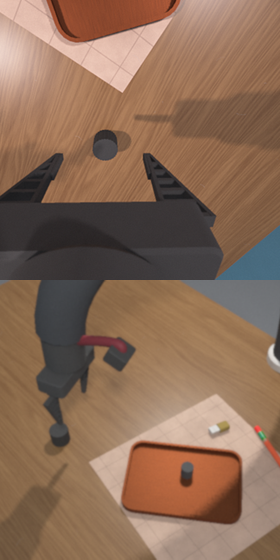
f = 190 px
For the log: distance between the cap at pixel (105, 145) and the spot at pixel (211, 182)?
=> 21.9 centimeters
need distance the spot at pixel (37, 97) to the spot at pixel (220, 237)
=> 46.8 centimeters
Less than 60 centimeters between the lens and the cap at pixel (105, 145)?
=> yep
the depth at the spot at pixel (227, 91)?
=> 28.5 centimeters
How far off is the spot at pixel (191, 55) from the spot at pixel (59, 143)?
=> 22.5 centimeters
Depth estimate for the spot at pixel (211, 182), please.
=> 36.5 centimeters
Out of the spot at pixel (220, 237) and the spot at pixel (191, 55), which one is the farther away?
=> the spot at pixel (220, 237)
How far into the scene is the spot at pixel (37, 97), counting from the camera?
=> 24.6 centimeters
